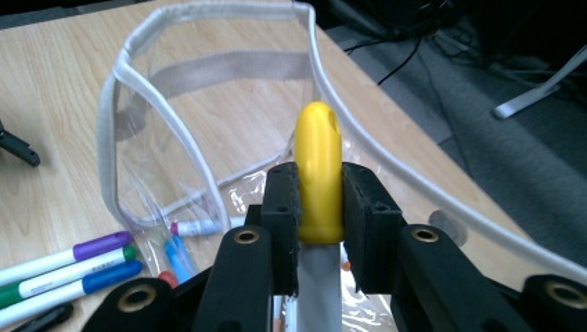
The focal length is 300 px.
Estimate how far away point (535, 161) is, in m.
1.329
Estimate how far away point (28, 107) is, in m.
0.359
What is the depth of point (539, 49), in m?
1.709
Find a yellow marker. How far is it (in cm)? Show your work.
Pixel: (319, 140)
Opposite edges: (299, 173), (341, 172)
Span in the image = sqrt((341 - 299)**2 + (173 - 172)**2) = 42 px
Actual span ~ 1.4 cm
Distance = focal length * actual span / span in the image = 300 * 1.4 / 42 = 10.0 cm
